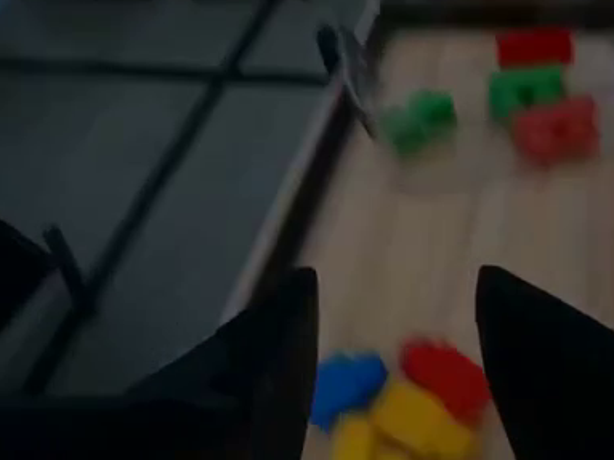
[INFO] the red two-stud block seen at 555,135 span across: 45 mm.
